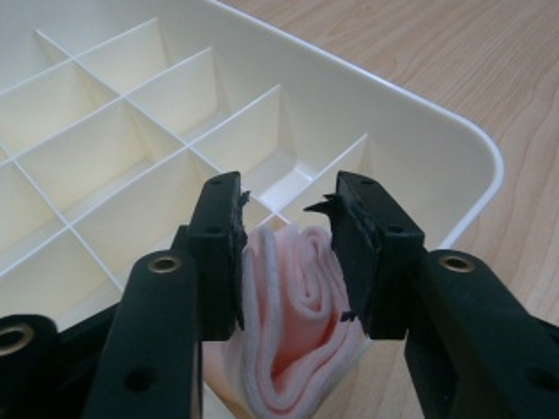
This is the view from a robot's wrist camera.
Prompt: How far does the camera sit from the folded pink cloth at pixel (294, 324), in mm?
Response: 100 mm

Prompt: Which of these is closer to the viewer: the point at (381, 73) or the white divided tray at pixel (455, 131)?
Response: the white divided tray at pixel (455, 131)

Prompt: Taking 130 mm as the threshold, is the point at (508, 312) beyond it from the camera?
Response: nope

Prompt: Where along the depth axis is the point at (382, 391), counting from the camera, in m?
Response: 0.162 m

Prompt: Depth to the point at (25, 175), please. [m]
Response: 0.173 m

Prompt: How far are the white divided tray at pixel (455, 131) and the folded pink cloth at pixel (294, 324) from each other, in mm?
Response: 100 mm

